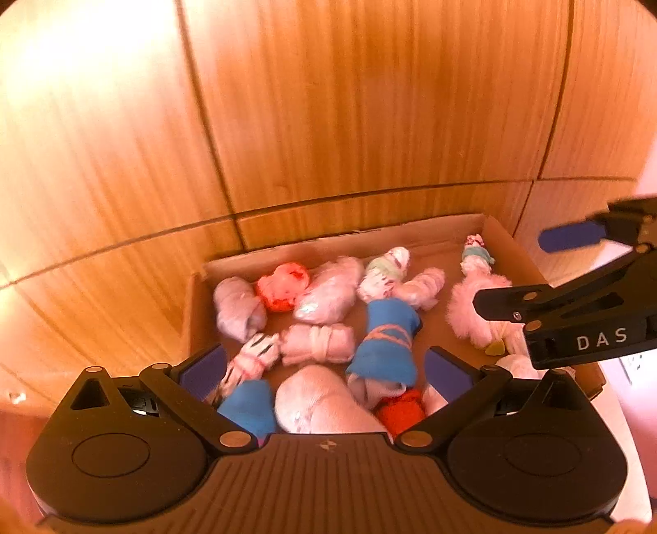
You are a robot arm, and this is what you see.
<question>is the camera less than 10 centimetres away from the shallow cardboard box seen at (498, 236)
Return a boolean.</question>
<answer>false</answer>
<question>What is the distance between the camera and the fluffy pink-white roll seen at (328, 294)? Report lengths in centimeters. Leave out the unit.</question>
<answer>23.8</answer>
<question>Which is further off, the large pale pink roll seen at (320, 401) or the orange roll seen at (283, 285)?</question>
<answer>orange roll</answer>
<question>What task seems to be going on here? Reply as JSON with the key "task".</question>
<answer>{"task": "picking up or placing rolled, tied bundles in an open container"}</answer>
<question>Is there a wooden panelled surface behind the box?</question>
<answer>Yes, a wooden panelled surface stands behind the box.</answer>
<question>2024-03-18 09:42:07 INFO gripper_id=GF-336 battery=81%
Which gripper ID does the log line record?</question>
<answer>The log line records the gripper ID GF-336.</answer>
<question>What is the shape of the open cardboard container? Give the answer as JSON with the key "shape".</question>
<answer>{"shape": "rectangular"}</answer>
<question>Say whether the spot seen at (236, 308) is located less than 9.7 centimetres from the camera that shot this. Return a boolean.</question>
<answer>false</answer>
